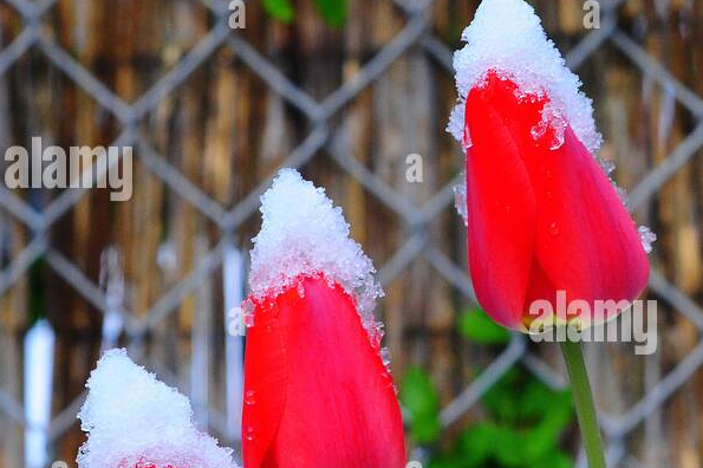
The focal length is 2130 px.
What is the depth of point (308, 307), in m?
0.378
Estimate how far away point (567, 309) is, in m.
0.391
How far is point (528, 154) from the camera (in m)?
0.386
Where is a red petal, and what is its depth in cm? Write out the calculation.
Location: (500, 197)
Edges: (494, 75), (506, 326)
Span in pixels = sqrt((506 - 494)^2 + (326 - 75)^2) = 251 px
Physical span ≈ 4.6 cm
Distance from the camera = focal length * physical span / span in pixels = 2130 * 4.6 / 251 = 39.0 cm
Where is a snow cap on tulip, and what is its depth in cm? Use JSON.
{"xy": [167, 444], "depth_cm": 36.2}
